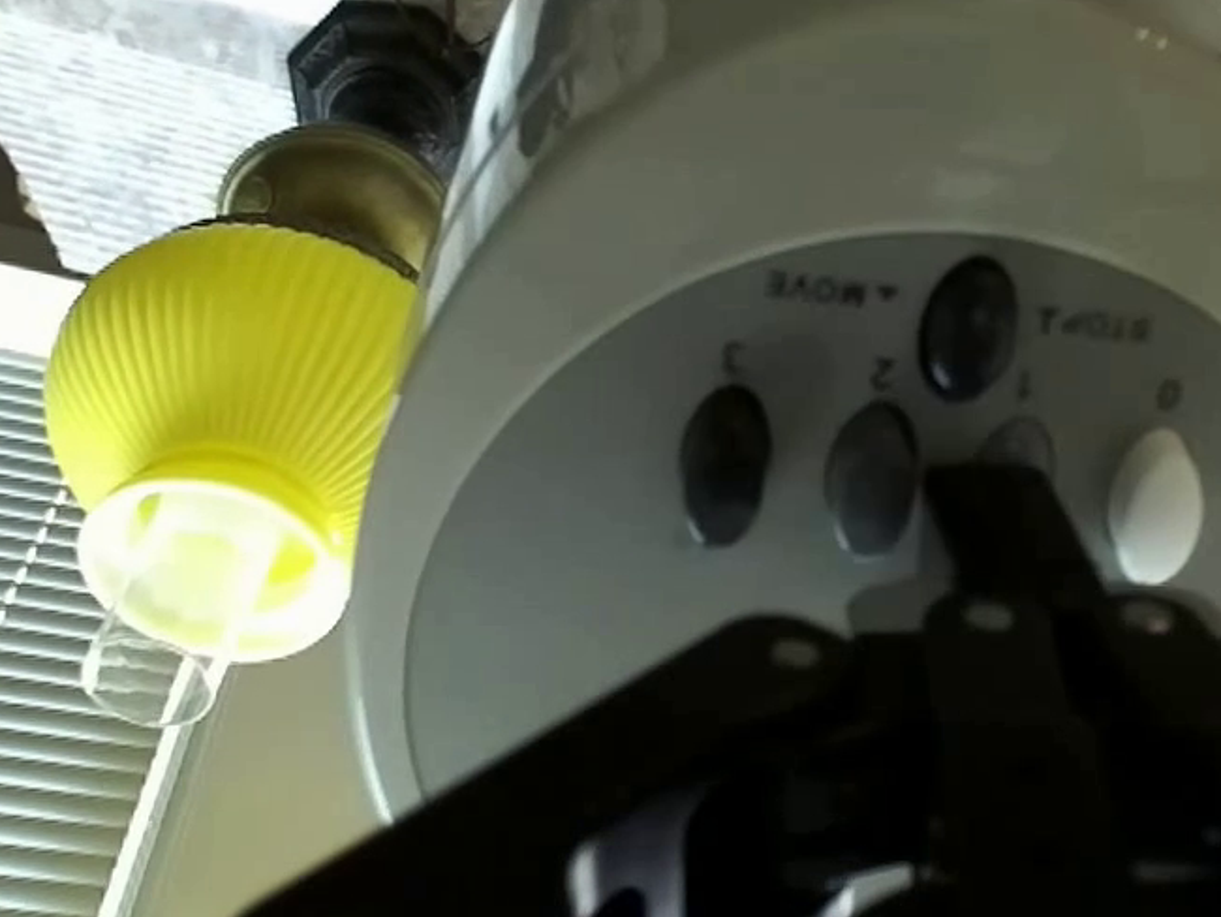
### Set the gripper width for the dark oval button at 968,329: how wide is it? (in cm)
1.1cm

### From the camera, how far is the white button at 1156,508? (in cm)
16.4cm

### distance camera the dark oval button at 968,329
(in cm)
15.6cm

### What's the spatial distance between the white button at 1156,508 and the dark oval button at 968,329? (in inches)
1.3in

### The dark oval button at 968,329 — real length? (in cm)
1.7cm

